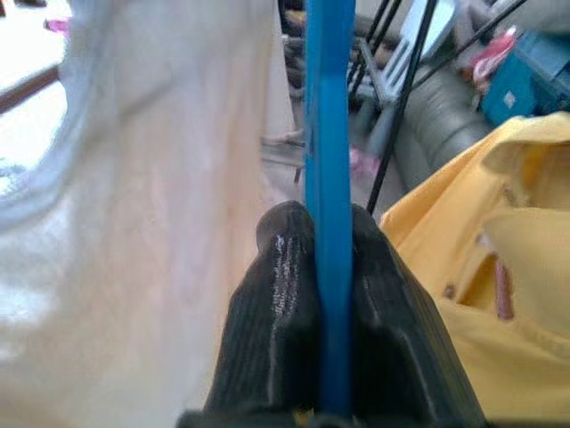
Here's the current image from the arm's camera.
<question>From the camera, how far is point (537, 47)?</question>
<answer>Roughly 85.3 centimeters.</answer>
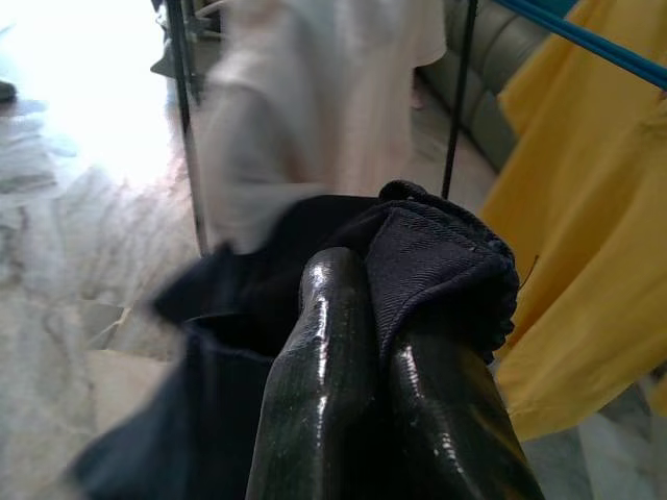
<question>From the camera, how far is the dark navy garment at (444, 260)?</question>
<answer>Roughly 7.0 centimeters.</answer>
